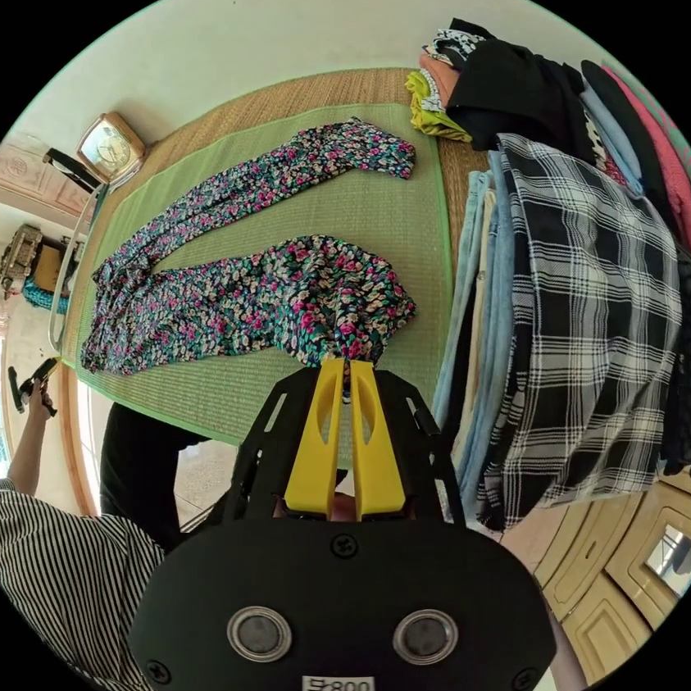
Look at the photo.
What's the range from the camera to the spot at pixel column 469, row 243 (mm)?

241

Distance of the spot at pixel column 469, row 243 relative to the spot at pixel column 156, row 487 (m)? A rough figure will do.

0.70

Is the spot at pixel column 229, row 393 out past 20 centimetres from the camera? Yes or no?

yes

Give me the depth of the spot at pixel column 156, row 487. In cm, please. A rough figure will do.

34

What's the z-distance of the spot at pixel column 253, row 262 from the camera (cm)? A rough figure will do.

30

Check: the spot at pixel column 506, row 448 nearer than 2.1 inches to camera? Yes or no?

no

